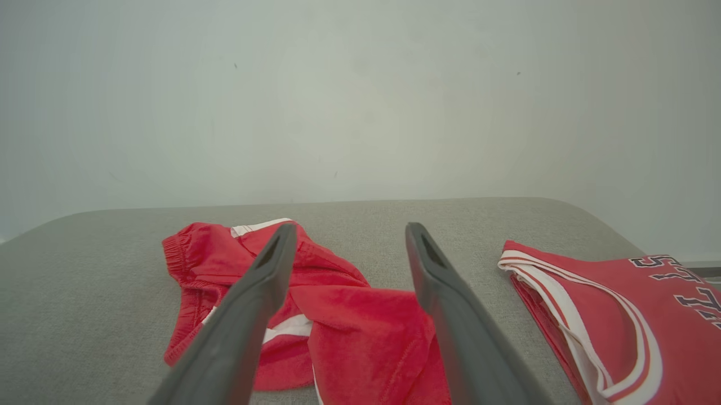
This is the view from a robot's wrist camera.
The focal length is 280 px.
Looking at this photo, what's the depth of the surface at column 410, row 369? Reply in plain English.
Estimated at 20.1 centimetres.
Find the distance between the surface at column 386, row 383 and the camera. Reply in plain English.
The camera is 19.0 centimetres from the surface at column 386, row 383.
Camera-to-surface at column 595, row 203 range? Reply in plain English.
The depth is 61.6 centimetres.
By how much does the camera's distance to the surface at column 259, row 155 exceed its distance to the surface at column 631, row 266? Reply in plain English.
Depth difference is 33.8 centimetres.
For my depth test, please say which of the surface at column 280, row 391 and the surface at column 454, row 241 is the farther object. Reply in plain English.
I think the surface at column 454, row 241.
